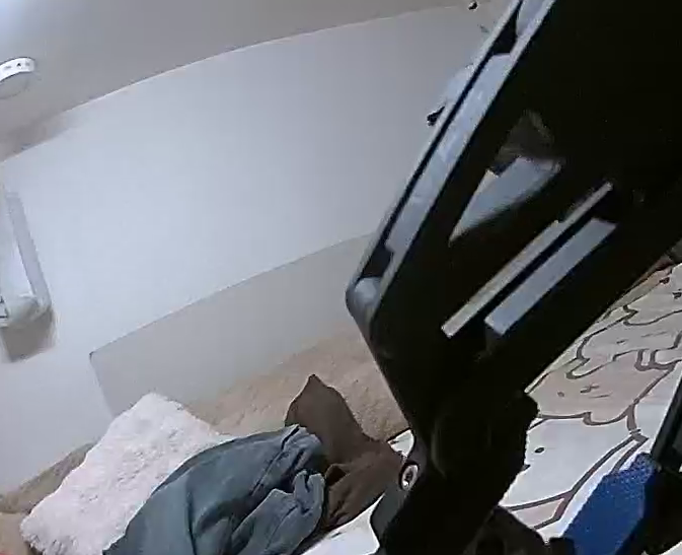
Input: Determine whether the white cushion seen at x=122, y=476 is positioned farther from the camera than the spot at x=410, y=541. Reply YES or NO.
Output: YES.
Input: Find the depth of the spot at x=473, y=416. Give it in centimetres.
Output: Approximately 9.8 centimetres.
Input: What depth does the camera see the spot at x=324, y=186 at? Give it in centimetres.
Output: Approximately 155.9 centimetres.
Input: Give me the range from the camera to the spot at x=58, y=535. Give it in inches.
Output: Approximately 33.9 inches.
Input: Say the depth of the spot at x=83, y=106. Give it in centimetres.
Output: Approximately 140.0 centimetres.
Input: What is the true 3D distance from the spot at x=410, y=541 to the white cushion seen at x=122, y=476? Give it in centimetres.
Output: Approximately 94.3 centimetres.
